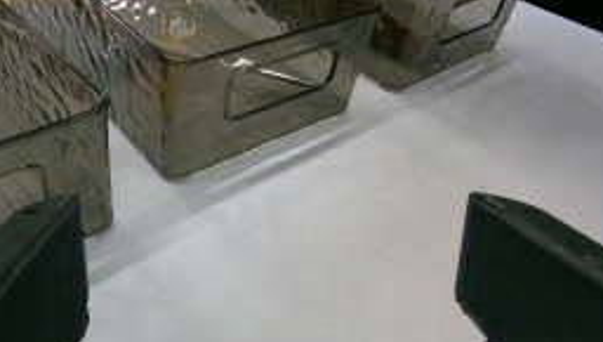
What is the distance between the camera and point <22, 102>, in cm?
28.9 cm.

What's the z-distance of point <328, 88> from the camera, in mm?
335 mm.

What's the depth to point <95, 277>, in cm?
22.7 cm.

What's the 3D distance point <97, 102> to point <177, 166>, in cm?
7.5 cm.

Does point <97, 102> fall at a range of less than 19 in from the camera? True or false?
True.

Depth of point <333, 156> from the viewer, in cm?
32.8 cm.

